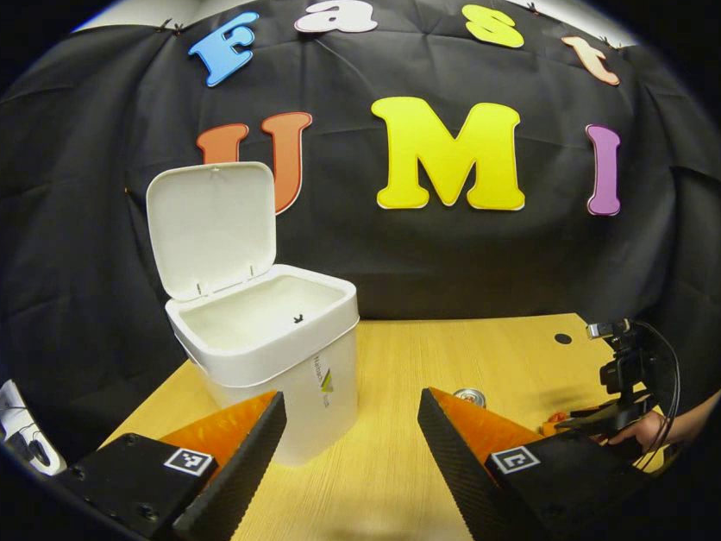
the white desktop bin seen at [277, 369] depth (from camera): 22.8 cm
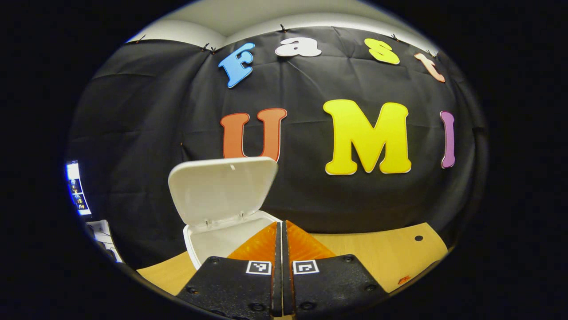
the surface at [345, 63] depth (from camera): 41.3 cm
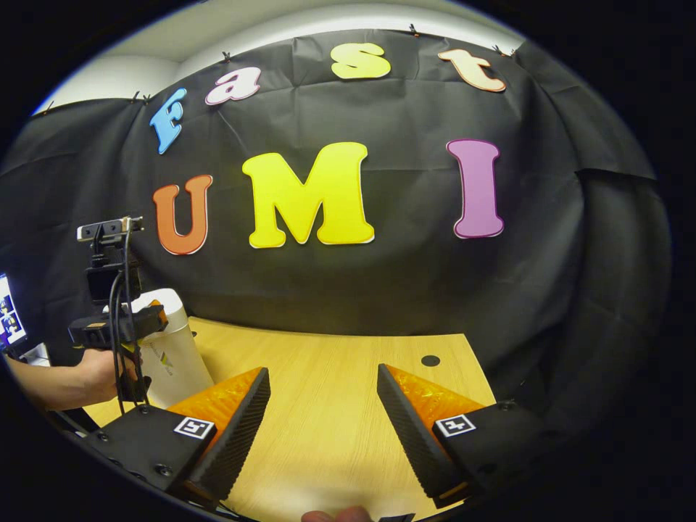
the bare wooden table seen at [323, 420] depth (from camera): 38.0 cm
